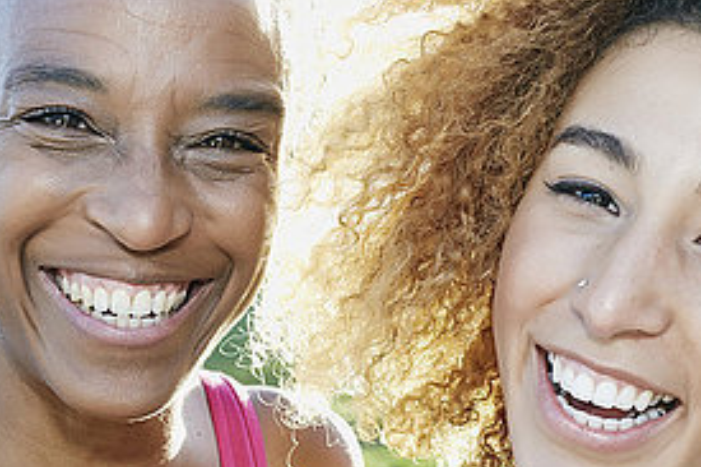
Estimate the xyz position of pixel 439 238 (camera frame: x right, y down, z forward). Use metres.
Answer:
(0.21, 0.01, 3.53)

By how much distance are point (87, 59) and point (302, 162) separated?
0.72 m

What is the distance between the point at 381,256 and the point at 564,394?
887 mm

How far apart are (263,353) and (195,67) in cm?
121

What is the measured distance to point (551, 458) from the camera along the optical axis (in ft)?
9.27

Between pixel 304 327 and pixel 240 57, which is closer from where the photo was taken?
pixel 240 57

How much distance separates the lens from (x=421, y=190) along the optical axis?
3518 millimetres

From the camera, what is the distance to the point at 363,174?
3573 mm

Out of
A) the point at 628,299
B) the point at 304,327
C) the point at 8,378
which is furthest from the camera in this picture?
the point at 304,327

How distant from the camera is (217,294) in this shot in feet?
10.5

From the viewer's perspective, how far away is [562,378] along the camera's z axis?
9.21 feet

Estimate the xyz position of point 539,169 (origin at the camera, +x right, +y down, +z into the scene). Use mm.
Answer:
(386, -130, 2999)

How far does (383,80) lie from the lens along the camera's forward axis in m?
3.59

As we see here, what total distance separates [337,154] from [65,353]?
855 millimetres

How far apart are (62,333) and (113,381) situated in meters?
0.15

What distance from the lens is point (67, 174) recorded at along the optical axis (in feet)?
9.73

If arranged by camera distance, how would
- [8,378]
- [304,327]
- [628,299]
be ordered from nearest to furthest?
[628,299], [8,378], [304,327]

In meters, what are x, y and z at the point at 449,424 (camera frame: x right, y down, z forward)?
(0.25, 0.49, 3.73)

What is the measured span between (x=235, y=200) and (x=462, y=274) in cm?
67

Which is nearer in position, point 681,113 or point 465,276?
point 681,113

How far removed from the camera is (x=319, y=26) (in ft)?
11.6

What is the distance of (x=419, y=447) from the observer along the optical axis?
375 cm
